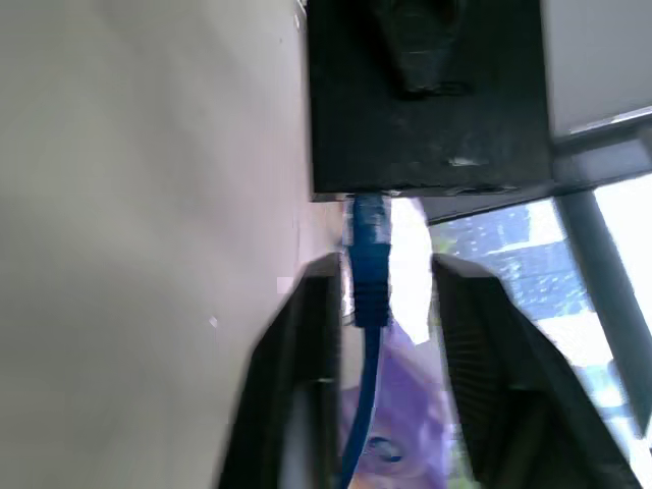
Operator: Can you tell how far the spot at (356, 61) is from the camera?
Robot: 0.077 m
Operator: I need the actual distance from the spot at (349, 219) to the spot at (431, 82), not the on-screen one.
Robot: 0.032 m
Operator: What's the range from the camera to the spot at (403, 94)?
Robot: 0.078 m
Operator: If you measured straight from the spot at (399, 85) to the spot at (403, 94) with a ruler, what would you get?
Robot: 0.002 m
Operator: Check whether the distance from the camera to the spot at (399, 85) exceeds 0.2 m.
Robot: no
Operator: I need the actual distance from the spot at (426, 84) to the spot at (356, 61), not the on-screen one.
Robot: 0.014 m
